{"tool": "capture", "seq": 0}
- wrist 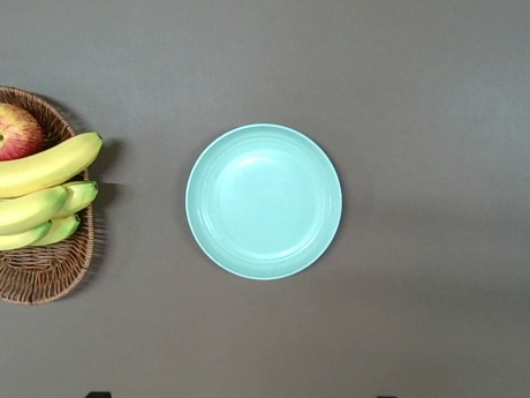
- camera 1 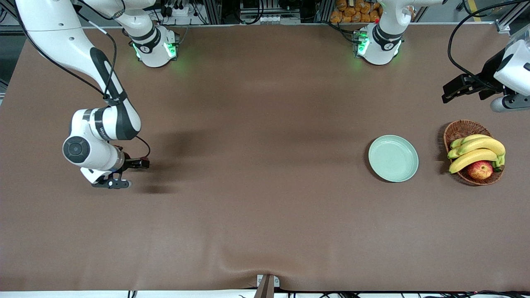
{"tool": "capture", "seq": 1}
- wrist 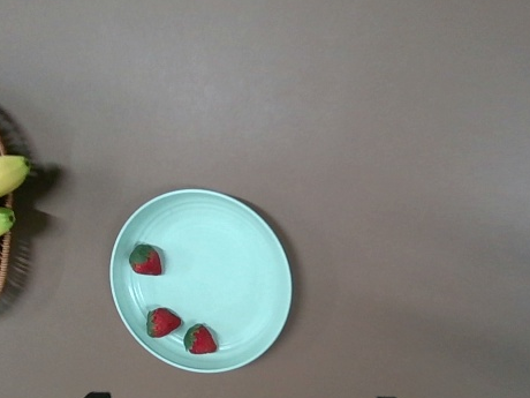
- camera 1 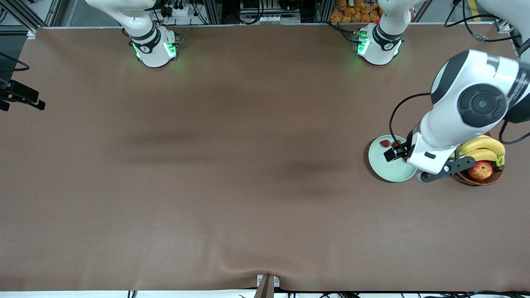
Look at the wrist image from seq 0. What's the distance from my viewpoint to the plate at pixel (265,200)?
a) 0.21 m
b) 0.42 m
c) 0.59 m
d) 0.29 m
c) 0.59 m
